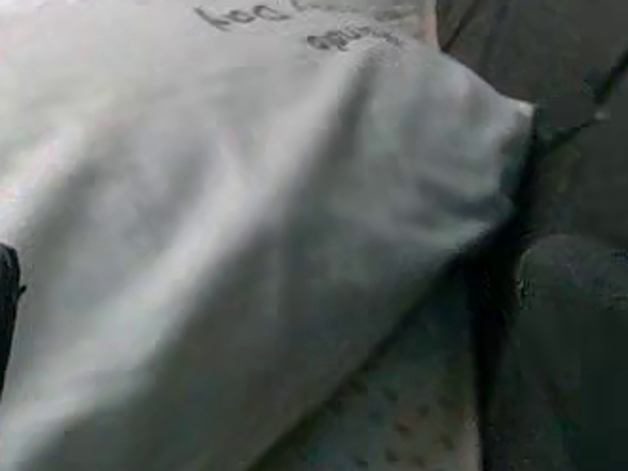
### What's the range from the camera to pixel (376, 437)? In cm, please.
About 41.2 centimeters.

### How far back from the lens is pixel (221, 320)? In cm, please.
Maybe 28.4 centimeters.

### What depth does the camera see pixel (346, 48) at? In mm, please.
I'd estimate 417 millimeters.

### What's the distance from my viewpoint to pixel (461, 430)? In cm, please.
Approximately 42.9 centimeters.

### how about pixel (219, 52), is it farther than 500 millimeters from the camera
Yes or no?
no

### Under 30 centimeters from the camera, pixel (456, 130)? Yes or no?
no

